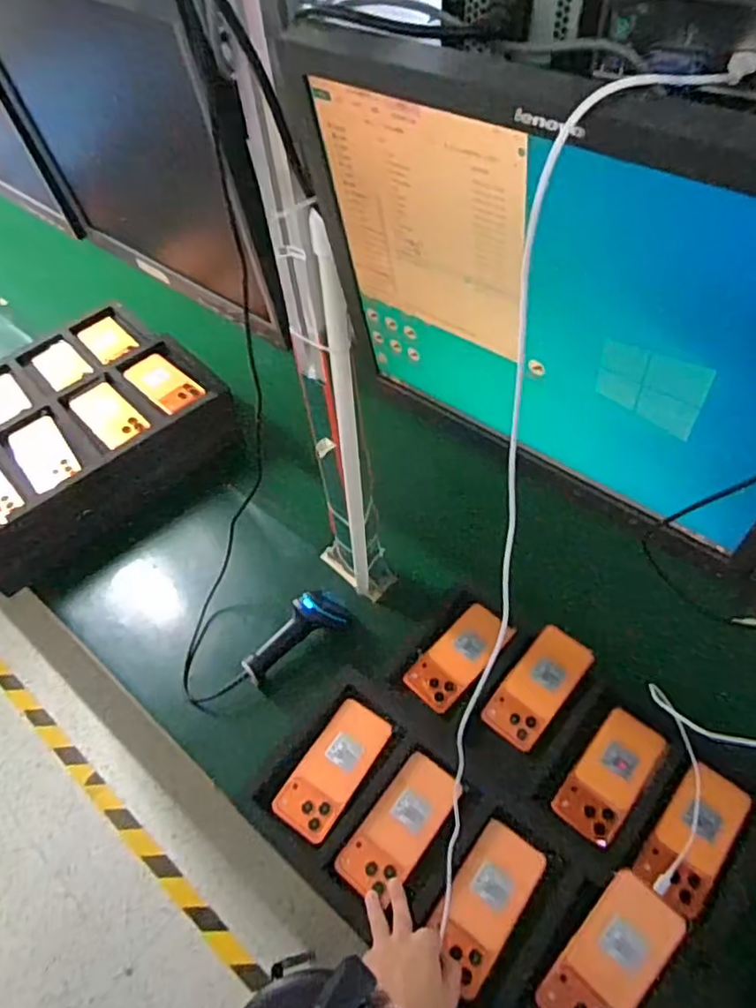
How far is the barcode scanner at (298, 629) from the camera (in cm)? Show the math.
Opposite edges: (241, 668), (339, 602)
Actual size across the view: about 17.1 cm
Apparent size = sqrt((339 - 241)^2 + (668 - 602)^2) = 118 px
Focal length: about 630 px
Depth = focal length * actual size / apparent size = 630 * 17.1 / 118 = 91.3 cm
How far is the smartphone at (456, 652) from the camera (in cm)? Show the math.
Opposite edges: (497, 616), (418, 698)
Actual size across the view: about 16.2 cm
Apparent size = sqrt((497 - 418)^2 + (698 - 616)^2) = 114 px
Depth = focal length * actual size / apparent size = 630 * 16.2 / 114 = 89.5 cm
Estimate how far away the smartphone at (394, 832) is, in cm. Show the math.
Opposite edges: (443, 768), (354, 890)
Actual size across the view: about 17.7 cm
Apparent size = sqrt((443 - 354)^2 + (890 - 768)^2) = 151 px
Depth = focal length * actual size / apparent size = 630 * 17.7 / 151 = 73.8 cm
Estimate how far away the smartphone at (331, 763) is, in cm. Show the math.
Opposite edges: (370, 709), (291, 829)
Actual size across the view: about 18.1 cm
Apparent size = sqrt((370 - 291)^2 + (829 - 709)^2) = 144 px
Depth = focal length * actual size / apparent size = 630 * 18.1 / 144 = 79.2 cm
